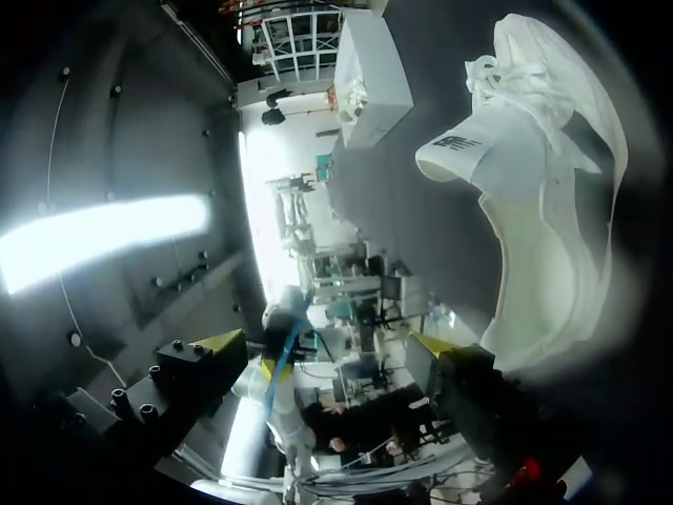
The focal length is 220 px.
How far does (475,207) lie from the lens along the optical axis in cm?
26.0

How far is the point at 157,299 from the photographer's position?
2048 millimetres

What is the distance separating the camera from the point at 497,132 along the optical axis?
77mm

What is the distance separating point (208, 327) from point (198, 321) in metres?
0.31

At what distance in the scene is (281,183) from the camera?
1691 mm

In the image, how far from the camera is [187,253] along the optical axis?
113.13 inches

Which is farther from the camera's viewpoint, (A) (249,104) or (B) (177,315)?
(A) (249,104)

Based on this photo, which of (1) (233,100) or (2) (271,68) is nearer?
(2) (271,68)

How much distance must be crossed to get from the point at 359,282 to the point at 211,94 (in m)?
4.67

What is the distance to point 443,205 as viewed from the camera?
0.35 m

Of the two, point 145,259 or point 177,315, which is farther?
point 177,315

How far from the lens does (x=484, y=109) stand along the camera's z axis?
0.287 ft

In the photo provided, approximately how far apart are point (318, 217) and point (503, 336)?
4319 millimetres

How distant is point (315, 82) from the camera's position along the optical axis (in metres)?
3.74

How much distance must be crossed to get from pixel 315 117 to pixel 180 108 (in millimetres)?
2782

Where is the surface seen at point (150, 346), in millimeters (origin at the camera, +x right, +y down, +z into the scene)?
(-1778, 912, 1543)

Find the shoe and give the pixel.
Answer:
[553,215]

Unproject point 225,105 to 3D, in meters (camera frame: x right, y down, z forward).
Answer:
(-2.320, -3.350, 3.753)
